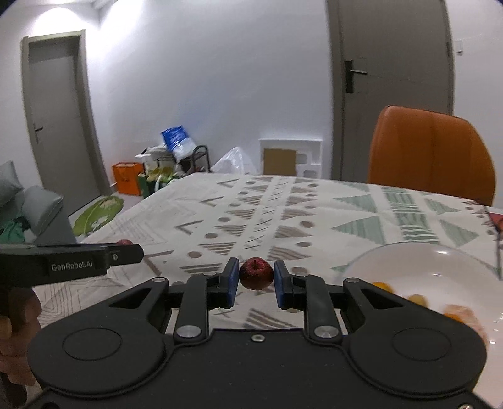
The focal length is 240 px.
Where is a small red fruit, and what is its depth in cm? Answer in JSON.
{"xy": [255, 271], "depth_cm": 12.2}
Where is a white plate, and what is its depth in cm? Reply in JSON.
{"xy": [448, 276], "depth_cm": 18.3}
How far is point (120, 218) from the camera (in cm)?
39.7
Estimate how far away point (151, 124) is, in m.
2.025
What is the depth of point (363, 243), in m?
0.282
